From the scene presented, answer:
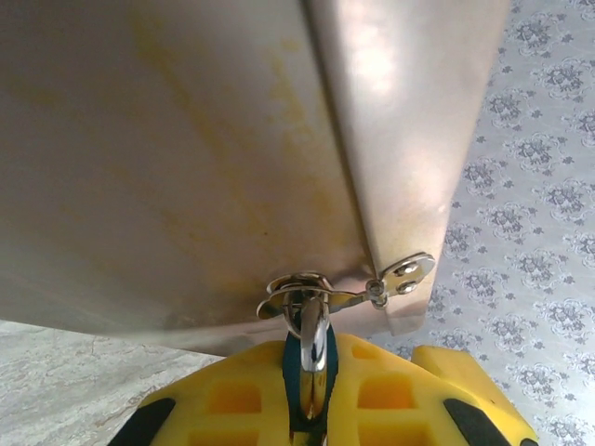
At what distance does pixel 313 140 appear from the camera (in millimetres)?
53

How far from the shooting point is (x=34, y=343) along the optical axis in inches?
7.79

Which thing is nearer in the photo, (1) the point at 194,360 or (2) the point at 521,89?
(1) the point at 194,360

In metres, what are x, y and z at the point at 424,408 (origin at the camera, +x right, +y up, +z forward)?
(0.022, -0.031, 0.061)

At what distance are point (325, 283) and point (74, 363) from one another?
215mm

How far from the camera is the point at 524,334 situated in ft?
1.840

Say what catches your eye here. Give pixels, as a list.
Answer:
- padlock (299, 373)

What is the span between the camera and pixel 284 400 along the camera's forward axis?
0.214ft

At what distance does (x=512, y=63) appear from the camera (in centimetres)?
57.0

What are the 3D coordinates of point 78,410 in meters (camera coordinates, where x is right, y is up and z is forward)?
(-0.143, -0.124, 0.238)

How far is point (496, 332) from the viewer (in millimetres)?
578

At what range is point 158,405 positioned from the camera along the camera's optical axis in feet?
0.203

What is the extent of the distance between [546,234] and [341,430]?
0.619m

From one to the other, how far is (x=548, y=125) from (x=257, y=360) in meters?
0.639

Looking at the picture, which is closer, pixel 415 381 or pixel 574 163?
pixel 415 381

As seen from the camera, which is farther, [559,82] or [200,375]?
[559,82]

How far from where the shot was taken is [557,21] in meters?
0.545

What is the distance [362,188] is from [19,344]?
0.215 metres
